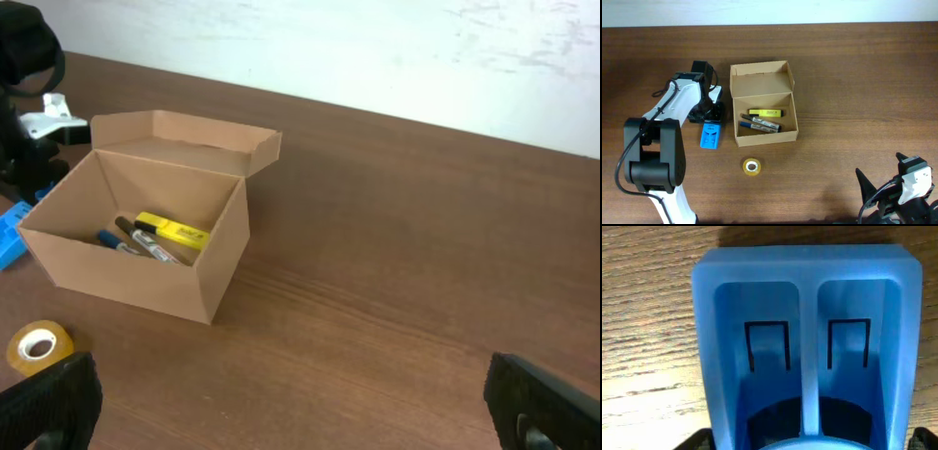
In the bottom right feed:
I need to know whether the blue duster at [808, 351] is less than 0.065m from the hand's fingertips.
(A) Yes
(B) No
A
